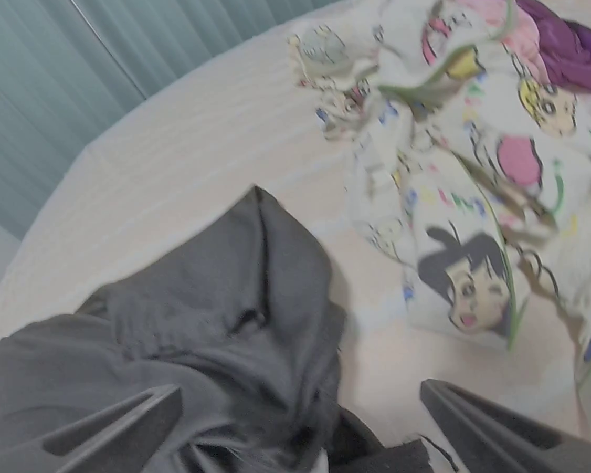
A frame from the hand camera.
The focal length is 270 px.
The distance from the camera to the spot at pixel [538, 267] comes out to 0.106m.
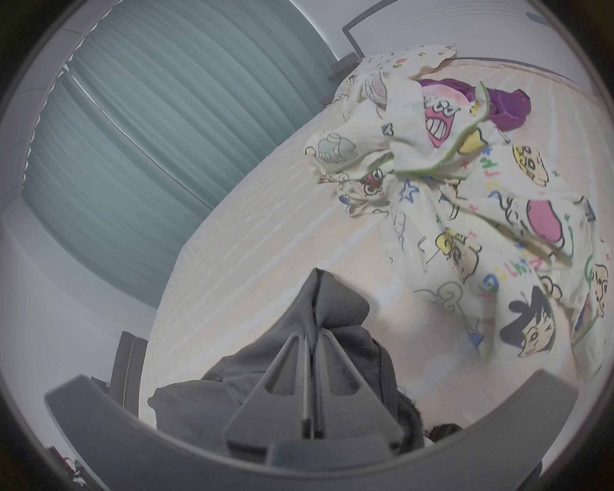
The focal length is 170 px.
The distance from the camera to the spot at pixel [414, 308] comes out to 0.117m.
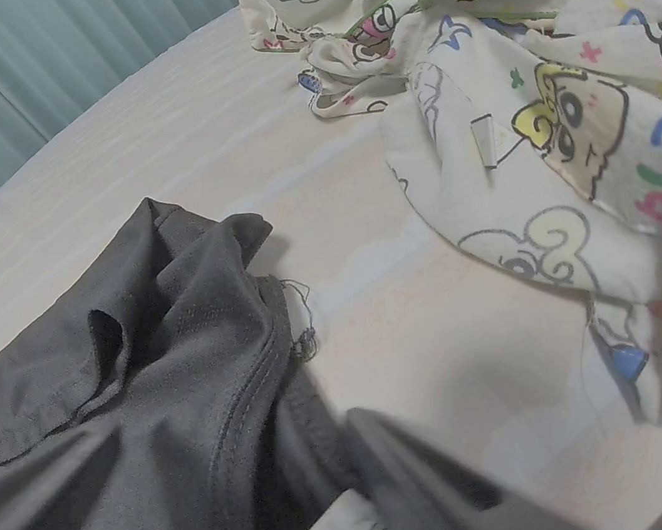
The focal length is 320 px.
The distance from the camera to the spot at pixel [307, 304] comes out to 0.118m.
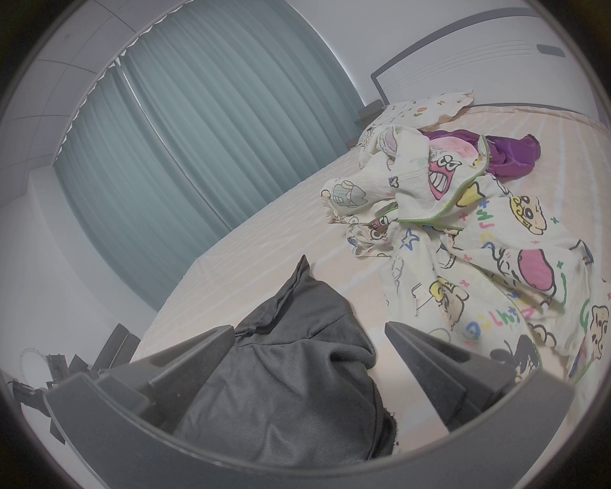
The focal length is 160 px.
The distance from the camera to the spot at pixel [238, 103] comes out to 1.033m.
